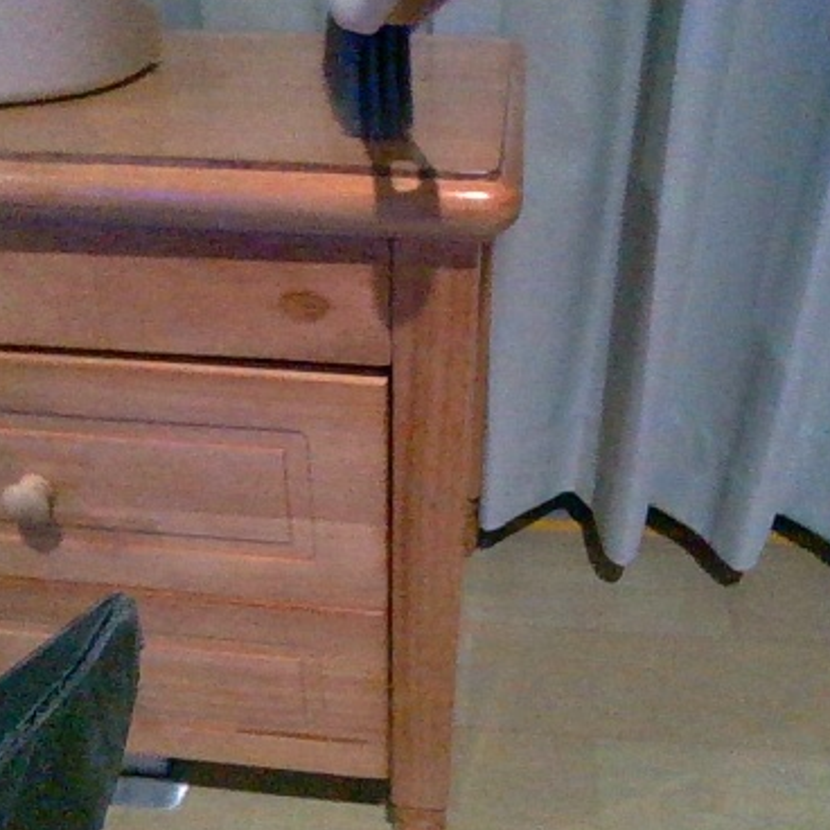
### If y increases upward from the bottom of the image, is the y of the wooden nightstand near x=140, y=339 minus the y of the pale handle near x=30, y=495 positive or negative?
positive

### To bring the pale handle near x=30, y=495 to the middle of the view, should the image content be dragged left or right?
right

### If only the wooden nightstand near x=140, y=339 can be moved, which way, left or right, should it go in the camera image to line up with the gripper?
right

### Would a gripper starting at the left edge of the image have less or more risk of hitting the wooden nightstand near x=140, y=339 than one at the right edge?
more

